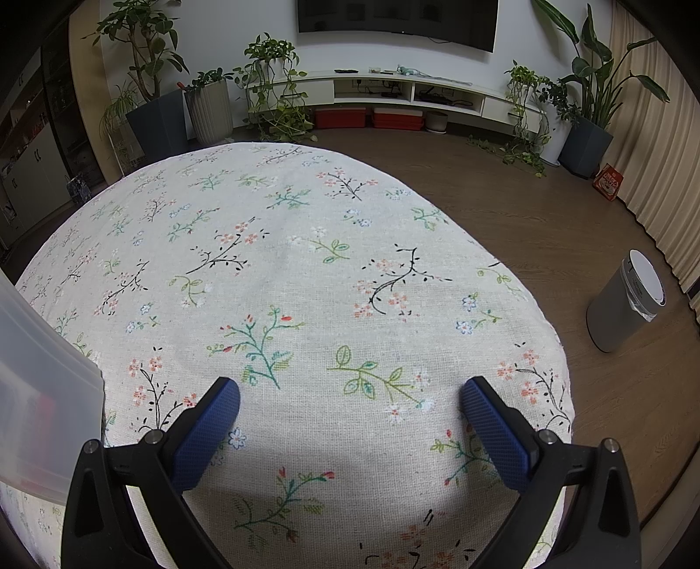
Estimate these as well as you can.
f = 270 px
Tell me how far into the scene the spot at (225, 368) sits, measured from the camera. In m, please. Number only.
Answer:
0.12
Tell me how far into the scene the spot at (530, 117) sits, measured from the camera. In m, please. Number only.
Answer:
1.21
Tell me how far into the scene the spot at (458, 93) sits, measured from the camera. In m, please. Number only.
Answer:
1.37
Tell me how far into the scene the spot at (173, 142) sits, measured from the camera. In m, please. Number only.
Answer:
1.29
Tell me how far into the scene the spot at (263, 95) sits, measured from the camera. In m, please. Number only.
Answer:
1.13
